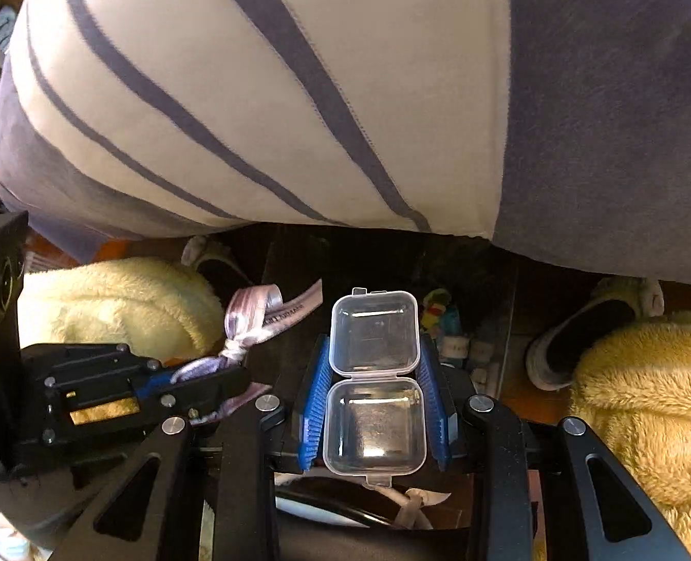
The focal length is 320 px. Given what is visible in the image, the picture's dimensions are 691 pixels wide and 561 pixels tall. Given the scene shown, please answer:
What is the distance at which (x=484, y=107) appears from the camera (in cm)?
6.1

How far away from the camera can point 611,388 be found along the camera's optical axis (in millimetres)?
167

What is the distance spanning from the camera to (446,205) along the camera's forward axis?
0.13 metres

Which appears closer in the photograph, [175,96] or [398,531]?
[175,96]

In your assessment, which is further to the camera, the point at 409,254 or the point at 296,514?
the point at 409,254

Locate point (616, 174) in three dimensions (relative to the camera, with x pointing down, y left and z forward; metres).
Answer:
(-0.031, -0.079, 0.064)

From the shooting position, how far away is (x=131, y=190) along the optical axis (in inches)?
5.77

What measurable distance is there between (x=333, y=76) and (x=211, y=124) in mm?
48

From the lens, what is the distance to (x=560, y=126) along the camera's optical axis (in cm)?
5.6

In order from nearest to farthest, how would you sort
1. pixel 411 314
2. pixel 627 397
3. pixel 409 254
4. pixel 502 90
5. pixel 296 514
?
pixel 502 90 → pixel 411 314 → pixel 627 397 → pixel 296 514 → pixel 409 254

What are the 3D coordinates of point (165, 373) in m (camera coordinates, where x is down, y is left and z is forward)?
(0.046, 0.090, 0.134)

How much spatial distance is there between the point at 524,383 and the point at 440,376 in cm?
35.4

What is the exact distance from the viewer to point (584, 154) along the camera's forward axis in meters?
0.06

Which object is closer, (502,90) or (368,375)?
(502,90)

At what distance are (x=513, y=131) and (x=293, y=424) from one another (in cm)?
9.6

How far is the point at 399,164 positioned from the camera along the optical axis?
99 mm

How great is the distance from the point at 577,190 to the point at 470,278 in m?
0.31

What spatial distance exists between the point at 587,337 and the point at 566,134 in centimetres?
34.5

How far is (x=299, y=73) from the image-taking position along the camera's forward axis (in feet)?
0.20

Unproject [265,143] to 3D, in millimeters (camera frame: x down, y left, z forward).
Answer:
(-46, 28, 98)

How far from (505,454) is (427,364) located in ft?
0.15

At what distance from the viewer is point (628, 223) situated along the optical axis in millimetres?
88

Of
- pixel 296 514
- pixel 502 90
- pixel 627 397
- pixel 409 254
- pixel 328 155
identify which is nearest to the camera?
pixel 502 90
